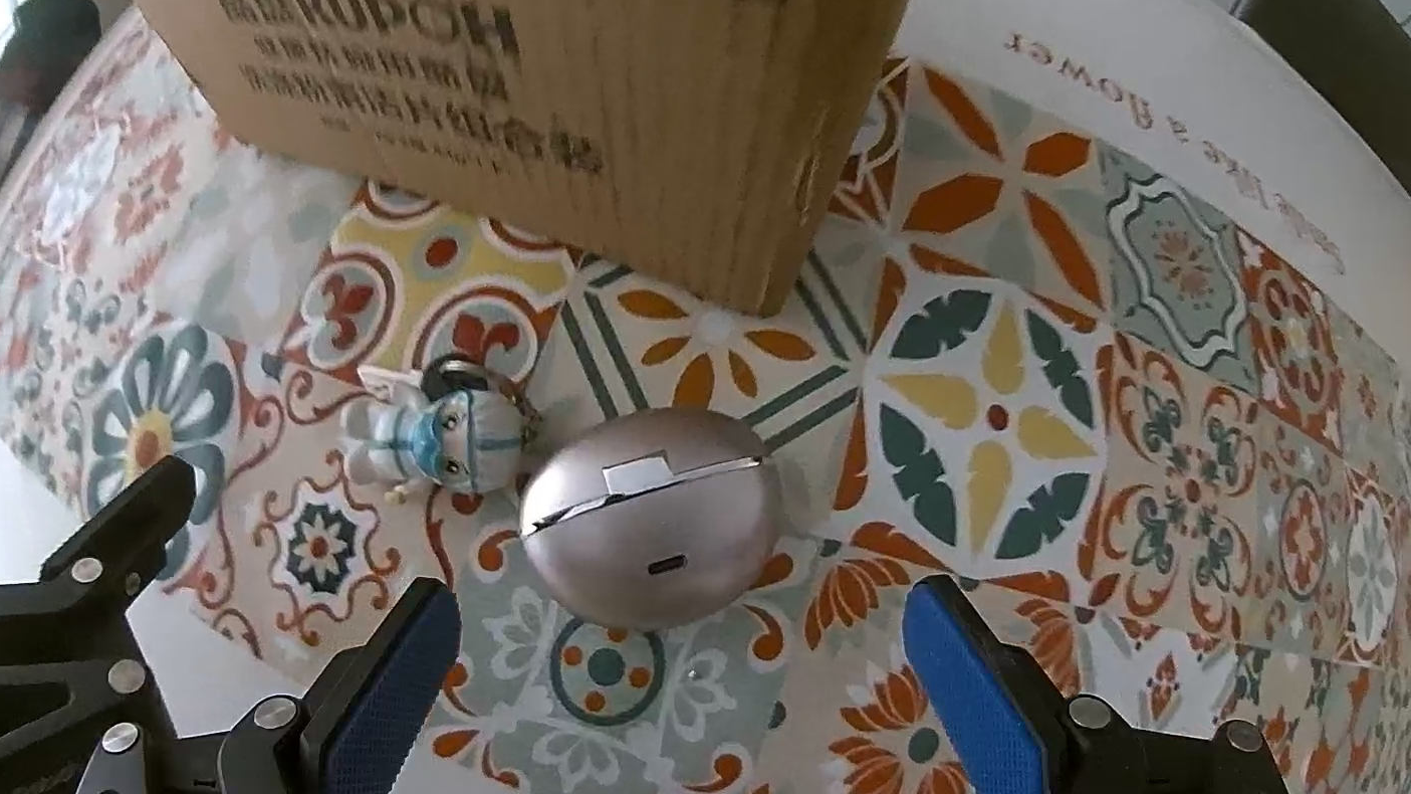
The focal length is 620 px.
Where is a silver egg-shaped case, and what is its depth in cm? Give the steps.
Position in the image: (653, 523)
Edge pixels: (529, 561), (778, 478)
Size in the image = √((778 - 529)² + (561 - 478)²) = 262 px
Actual size ≈ 6.2 cm
Distance from the camera = focal length × actual size / size in the image = 620 × 6.2 / 262 = 14.7 cm
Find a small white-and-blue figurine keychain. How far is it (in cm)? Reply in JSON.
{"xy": [435, 438], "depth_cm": 14.2}
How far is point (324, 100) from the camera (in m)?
0.141
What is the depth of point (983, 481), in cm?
16.7
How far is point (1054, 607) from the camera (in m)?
0.157
